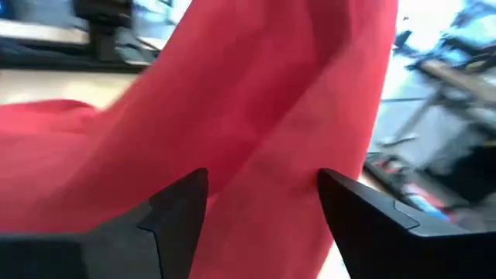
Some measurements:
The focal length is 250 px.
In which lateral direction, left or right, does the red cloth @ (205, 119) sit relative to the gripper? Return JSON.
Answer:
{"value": "left"}
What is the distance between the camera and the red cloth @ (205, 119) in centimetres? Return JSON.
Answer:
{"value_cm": 13.8}
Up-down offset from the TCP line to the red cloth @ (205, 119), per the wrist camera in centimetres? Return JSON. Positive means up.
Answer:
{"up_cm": 1.8}
